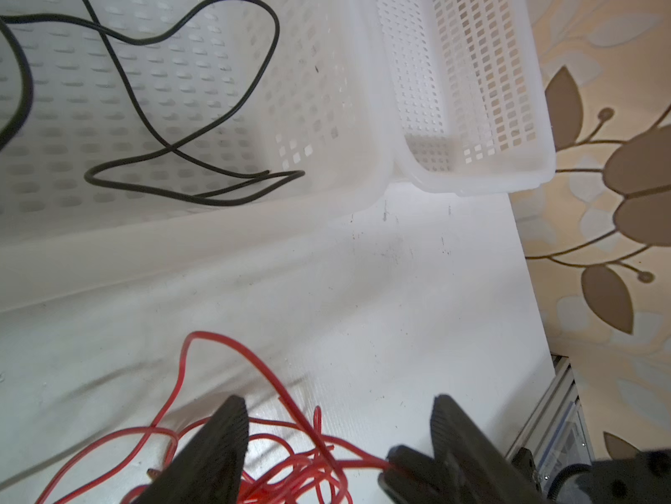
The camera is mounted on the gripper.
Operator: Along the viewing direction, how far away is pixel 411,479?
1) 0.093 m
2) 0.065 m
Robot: 1
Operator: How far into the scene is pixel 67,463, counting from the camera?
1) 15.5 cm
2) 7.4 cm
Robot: 1
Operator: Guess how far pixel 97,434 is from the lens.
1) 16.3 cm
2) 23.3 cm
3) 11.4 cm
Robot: 1
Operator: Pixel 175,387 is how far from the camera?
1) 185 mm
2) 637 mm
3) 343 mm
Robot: 1
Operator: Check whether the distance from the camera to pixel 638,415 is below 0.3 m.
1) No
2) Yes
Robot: 1
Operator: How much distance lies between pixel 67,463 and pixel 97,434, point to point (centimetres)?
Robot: 1.6 cm
